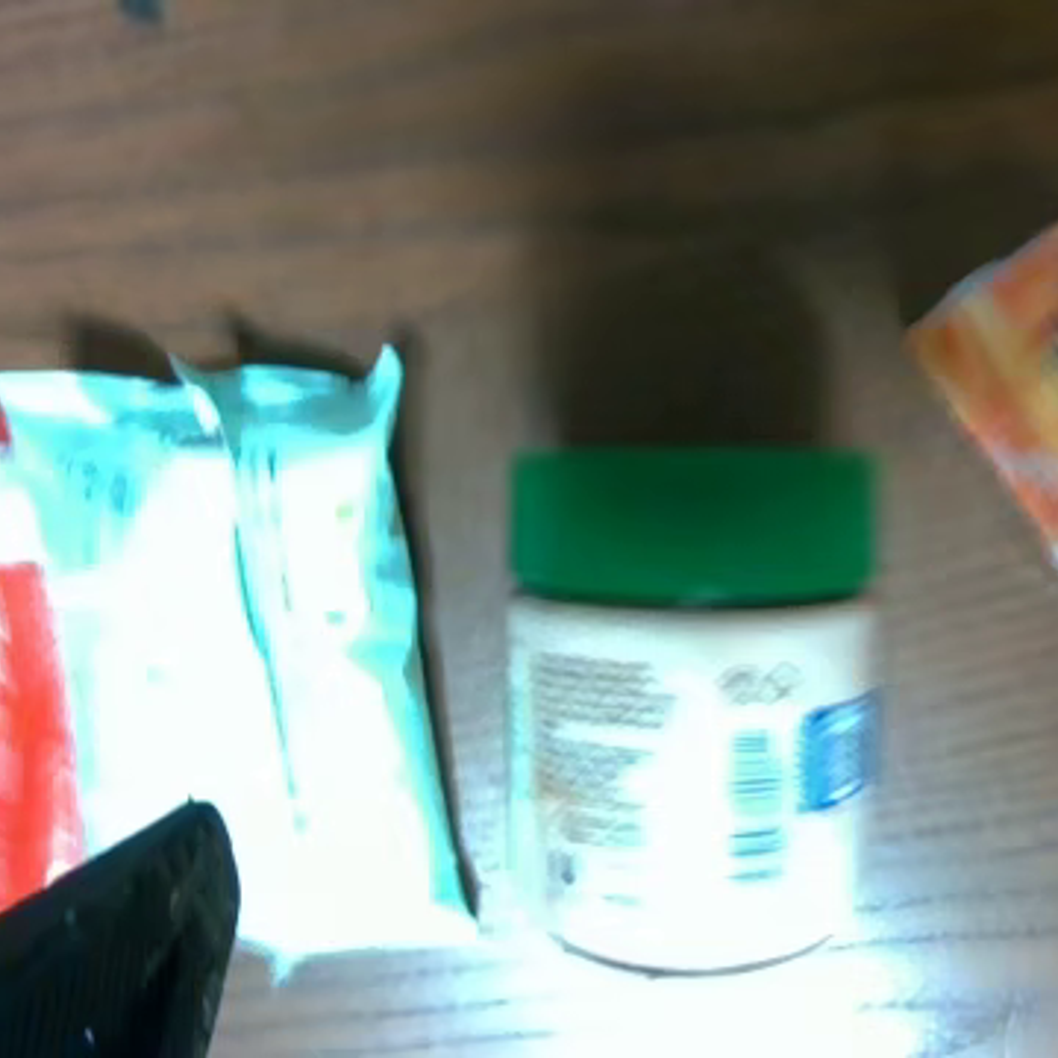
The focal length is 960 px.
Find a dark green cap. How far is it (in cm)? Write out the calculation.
Position in the image: (653, 527)
Endpoints: (693, 451), (693, 606)
Span in pixels = 606 − 451 = 155 px
Physical span ≈ 2.5 cm
Depth = focal length × physical span ÷ span in pixels = 960 × 2.5 ÷ 155 = 15.5 cm
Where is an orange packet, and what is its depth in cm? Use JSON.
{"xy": [1047, 348], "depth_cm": 15.2}
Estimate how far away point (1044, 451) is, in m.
0.158
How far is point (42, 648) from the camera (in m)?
0.203
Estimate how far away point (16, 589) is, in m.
0.201
